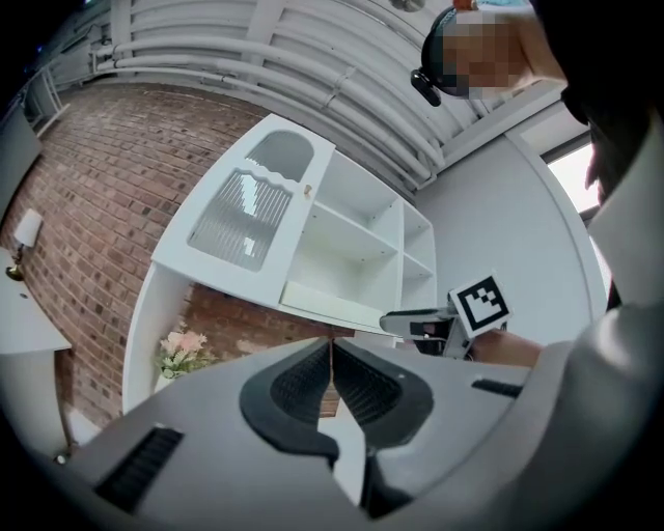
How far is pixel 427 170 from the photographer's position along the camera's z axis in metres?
1.107

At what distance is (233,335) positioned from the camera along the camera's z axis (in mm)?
520

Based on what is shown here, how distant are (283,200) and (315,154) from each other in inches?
10.10

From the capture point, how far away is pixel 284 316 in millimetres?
627

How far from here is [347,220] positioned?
501 millimetres

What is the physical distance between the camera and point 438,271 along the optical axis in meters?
1.058

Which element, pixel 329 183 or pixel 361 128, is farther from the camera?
pixel 361 128

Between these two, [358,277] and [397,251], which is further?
[358,277]

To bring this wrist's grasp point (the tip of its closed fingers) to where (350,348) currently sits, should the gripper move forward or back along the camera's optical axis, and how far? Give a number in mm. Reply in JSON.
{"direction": "back", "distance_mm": 21}

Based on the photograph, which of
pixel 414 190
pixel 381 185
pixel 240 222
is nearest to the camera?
pixel 240 222

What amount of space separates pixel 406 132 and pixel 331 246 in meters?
1.024

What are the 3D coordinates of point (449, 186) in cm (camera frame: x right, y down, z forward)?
(109.9, -72.5, 116.7)

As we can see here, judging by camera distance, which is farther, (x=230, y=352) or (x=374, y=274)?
(x=374, y=274)

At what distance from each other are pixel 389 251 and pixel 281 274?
45.1 cm

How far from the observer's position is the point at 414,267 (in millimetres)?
684

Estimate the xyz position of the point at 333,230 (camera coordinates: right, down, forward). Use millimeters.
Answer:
(7, -122, 569)

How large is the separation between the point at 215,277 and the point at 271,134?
1.682 feet

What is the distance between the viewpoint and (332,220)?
0.514m

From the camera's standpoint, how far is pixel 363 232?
1.768 ft

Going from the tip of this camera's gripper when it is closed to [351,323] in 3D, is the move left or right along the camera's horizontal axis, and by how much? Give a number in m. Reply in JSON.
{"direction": "right", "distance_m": 0.047}

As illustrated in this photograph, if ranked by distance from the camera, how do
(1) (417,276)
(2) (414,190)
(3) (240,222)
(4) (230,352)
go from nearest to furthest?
(3) (240,222)
(4) (230,352)
(1) (417,276)
(2) (414,190)

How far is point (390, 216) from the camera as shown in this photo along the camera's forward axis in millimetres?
745

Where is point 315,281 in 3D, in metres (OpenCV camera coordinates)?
(-0.068, 0.077, 0.663)

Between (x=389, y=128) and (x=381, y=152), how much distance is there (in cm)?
43.7

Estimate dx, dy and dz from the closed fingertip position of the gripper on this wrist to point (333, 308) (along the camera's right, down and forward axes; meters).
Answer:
(-0.003, 0.067, 0.298)

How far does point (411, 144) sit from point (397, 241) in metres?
1.375

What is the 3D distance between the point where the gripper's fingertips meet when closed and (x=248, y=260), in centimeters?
29.5
